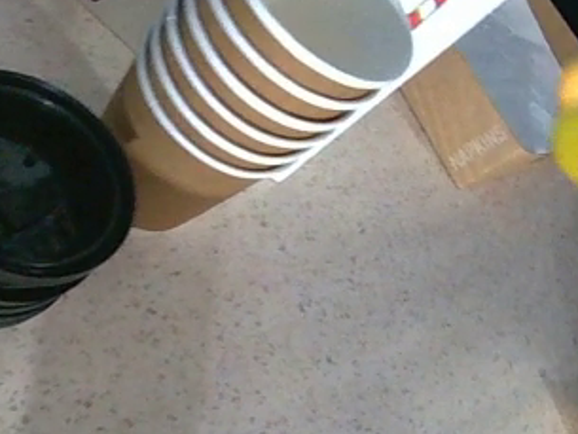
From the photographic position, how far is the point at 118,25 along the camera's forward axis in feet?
1.384

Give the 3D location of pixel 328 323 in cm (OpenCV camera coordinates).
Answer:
(2.2, 6.0, 42.9)

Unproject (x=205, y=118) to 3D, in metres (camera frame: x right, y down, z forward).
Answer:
(-0.031, -0.036, 0.267)

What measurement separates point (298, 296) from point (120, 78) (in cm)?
16.0

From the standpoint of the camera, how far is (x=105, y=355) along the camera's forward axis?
1.082 ft

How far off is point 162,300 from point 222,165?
0.106 meters

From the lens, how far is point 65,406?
1.006 feet

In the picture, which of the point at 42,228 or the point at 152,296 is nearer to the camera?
the point at 42,228

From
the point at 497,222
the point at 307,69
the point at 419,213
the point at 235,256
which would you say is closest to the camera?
the point at 307,69

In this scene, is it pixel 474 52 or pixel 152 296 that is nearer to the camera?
pixel 152 296

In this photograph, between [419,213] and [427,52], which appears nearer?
[427,52]

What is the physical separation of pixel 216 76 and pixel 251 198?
0.182 metres

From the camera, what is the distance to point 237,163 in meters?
0.284

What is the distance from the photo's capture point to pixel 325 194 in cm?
47.9

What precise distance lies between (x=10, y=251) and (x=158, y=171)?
0.068m

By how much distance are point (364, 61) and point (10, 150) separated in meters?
0.147

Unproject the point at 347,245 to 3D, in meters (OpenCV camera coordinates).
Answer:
(0.035, 0.017, 0.470)

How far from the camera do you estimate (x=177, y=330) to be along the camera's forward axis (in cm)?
36.1

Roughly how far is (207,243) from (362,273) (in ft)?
0.375

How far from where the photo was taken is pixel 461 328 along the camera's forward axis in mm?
502

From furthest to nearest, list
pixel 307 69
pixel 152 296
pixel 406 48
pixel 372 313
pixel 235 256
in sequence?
pixel 372 313 → pixel 235 256 → pixel 152 296 → pixel 406 48 → pixel 307 69

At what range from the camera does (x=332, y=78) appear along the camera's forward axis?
252 mm

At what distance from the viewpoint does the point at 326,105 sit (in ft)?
0.871
